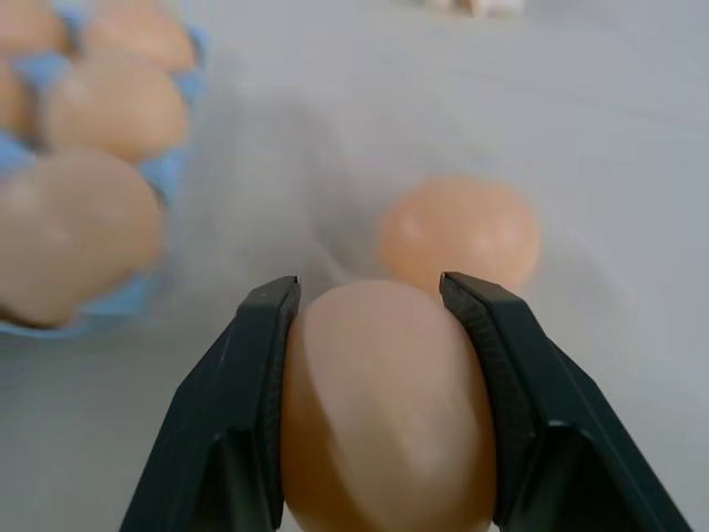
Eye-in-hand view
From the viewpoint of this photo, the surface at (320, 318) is 8 cm away.
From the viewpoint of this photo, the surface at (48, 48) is 16 cm away.
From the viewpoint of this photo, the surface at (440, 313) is 8 cm away.
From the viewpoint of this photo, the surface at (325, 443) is 6 cm away.
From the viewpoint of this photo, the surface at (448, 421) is 6 cm away.
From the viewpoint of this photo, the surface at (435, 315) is 8 cm away.
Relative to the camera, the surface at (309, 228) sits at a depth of 16 cm.
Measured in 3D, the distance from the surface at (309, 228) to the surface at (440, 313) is 9 cm.
